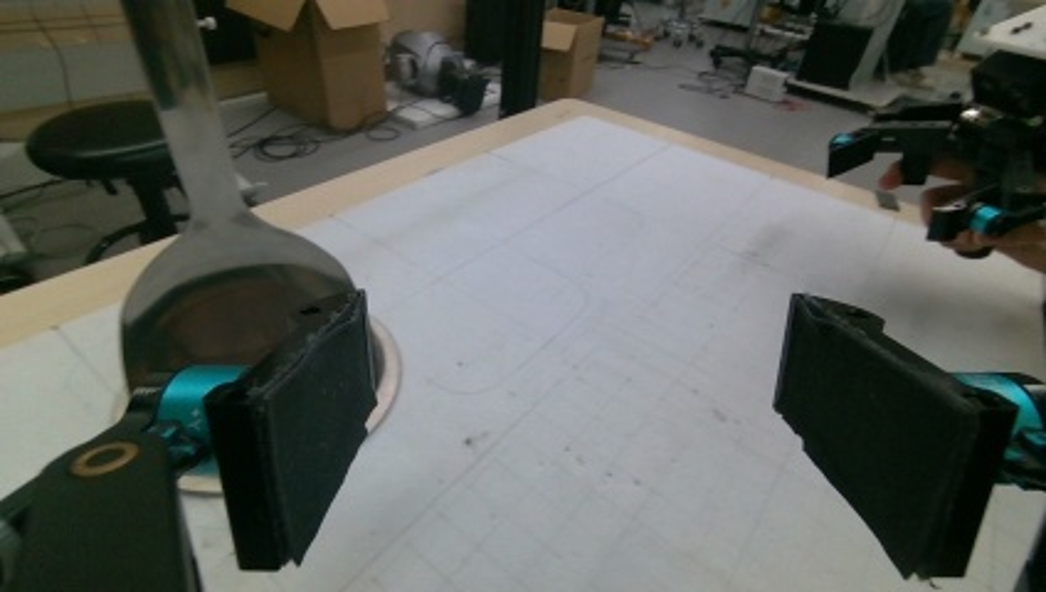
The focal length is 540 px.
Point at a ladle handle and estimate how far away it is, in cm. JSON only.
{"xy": [198, 139], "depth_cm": 21.1}
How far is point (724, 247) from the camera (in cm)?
46.6
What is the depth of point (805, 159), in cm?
261.5
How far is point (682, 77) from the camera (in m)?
3.670
